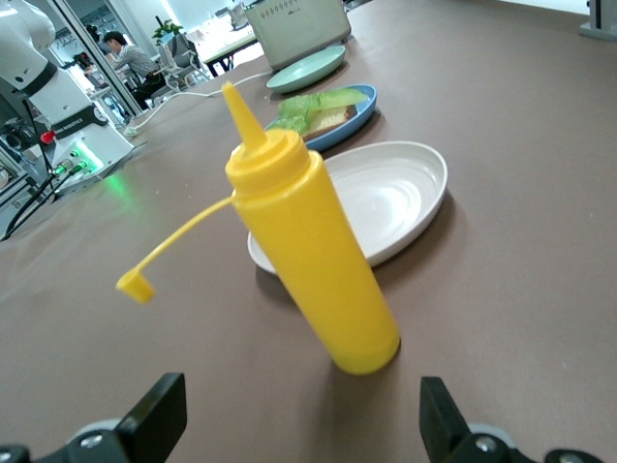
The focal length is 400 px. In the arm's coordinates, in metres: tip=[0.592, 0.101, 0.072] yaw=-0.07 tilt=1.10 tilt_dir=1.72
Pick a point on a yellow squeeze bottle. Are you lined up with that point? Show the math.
Yellow squeeze bottle: at (285, 201)
Going straight down, the gripper lands at: (369, 461)
Gap right in the picture ≈ 0.014 m (measured in the arm's xy plane; from this camera angle, the point appears left of the landing spot)
Gap up in the picture ≈ 0.052 m
Picture right, in the arm's axes = (cos(yaw), sin(yaw)) = (cos(-0.07), sin(-0.07)) = (0.998, -0.070)
Picture up, in the arm's axes = (-sin(yaw), cos(yaw)) = (0.070, 0.998)
Move = gap right × picture right + gap up × picture up = 0.014 × (0.998, -0.070) + 0.052 × (0.070, 0.998) = (0.018, 0.051) m
Goal = tip + move = (0.592, 0.101) + (0.018, 0.051) = (0.610, 0.152) m
Length of the move = √(0.018² + 0.051²) = 0.054 m
Lined up (within 0.02 m)? 0.054 ≥ 0.02, so no
